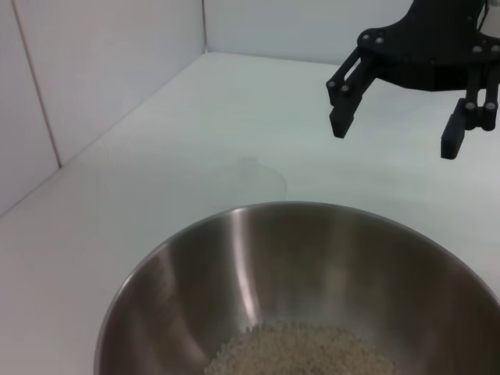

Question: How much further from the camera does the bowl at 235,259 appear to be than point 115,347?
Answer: ~8.8 centimeters

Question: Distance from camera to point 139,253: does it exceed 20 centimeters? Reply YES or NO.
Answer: YES

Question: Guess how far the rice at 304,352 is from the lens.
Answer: ~34.0 centimeters

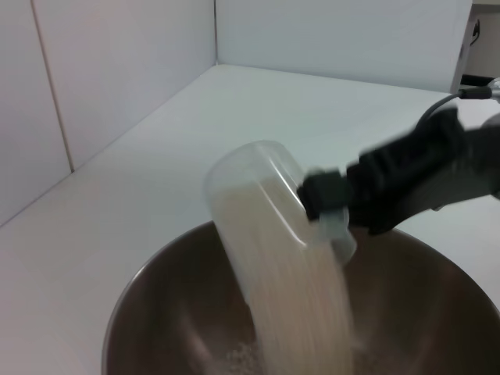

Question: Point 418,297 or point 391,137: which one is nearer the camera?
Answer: point 418,297

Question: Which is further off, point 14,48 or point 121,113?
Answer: point 121,113

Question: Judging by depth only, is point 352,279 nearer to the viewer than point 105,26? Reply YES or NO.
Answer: YES

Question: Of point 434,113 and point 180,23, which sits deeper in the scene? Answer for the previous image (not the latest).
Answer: point 180,23

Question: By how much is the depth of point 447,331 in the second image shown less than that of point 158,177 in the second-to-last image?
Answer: 22.0 centimeters

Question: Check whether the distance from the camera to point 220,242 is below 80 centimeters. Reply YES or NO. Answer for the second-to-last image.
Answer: YES

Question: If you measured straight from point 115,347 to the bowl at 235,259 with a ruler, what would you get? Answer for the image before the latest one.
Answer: ~11.3 centimeters

